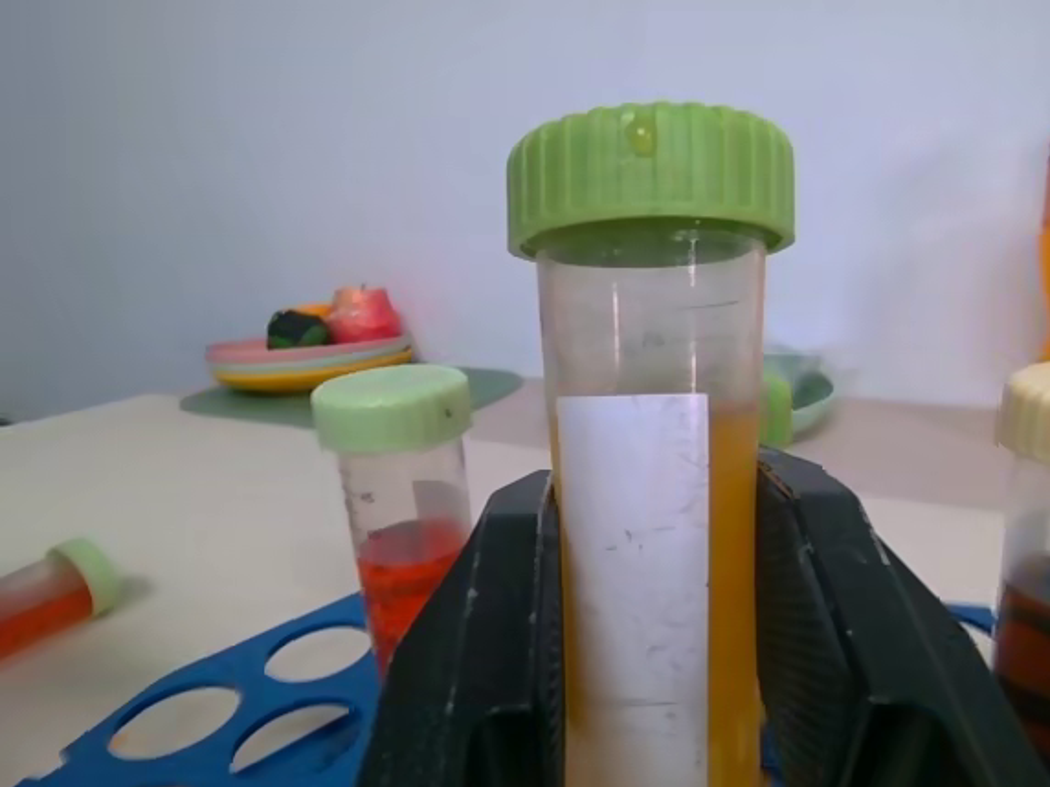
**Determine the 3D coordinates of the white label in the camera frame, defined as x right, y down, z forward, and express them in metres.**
(0.006, 0.001, 0.076)

